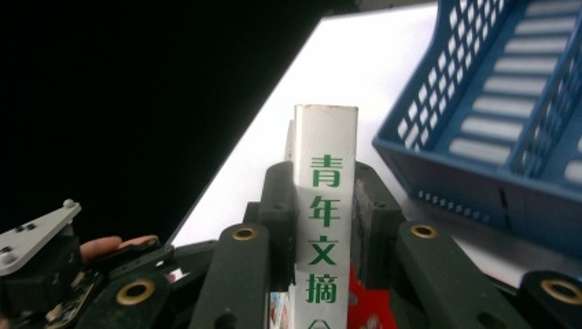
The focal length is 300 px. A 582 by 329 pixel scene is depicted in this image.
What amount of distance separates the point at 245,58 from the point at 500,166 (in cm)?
127.5

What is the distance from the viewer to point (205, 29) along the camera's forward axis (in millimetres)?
1194

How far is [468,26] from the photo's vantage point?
0.841 feet

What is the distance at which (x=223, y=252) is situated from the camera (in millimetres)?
62

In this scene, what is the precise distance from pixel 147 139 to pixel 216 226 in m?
0.880

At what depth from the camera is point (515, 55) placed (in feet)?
0.922

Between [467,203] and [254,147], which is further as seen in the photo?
[254,147]

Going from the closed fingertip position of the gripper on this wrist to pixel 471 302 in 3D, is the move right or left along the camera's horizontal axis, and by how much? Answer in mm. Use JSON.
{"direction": "right", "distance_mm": 21}

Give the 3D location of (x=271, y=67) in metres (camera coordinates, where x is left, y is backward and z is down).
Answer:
(0.097, -1.476, -0.483)

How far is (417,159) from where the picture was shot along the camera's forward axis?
195mm

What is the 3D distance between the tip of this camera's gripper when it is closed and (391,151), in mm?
116

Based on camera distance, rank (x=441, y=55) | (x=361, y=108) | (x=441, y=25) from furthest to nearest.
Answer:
(x=361, y=108), (x=441, y=55), (x=441, y=25)

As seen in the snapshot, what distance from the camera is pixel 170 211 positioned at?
1.339 m

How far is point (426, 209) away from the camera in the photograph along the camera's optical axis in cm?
26.0

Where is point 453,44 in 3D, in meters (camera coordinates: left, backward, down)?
(-0.141, -0.257, -0.105)

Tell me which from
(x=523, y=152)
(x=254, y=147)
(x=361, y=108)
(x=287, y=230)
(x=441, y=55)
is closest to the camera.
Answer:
(x=287, y=230)

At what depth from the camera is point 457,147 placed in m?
0.270

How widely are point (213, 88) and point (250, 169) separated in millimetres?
955

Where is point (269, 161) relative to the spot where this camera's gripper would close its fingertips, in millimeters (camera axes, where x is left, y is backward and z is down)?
(38, -308, -13)

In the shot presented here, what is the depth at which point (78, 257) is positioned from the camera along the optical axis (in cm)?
21.7

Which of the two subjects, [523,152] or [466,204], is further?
[466,204]

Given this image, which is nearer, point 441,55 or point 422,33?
point 441,55

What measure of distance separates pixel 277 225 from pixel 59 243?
210 millimetres

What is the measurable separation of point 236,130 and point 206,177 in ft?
0.871

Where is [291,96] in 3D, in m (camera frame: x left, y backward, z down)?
(-0.001, -0.467, -0.108)

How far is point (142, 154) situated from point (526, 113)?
1188 millimetres

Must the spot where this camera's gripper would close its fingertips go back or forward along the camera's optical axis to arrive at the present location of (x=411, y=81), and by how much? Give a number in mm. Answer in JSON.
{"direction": "forward", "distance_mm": 112}
